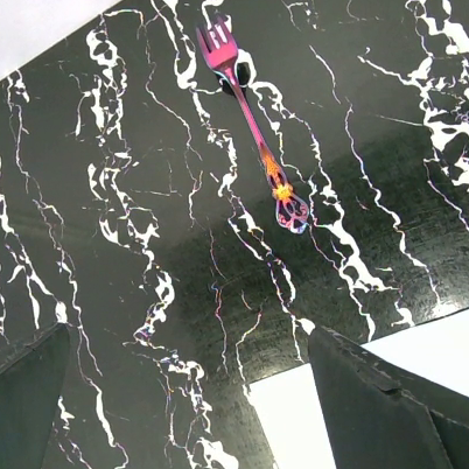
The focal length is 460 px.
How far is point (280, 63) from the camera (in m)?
0.366
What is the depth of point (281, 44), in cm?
36.6
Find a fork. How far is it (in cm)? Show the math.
Position in the image: (253, 128)
Edge pixels: (210, 28), (301, 232)
Size in the image = sqrt((301 - 210)^2 + (232 - 28)^2) = 223 px
Real size ≈ 19.2 cm
Depth = focal length * real size / size in the image = 460 * 19.2 / 223 = 39.6 cm
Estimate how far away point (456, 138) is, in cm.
32.5
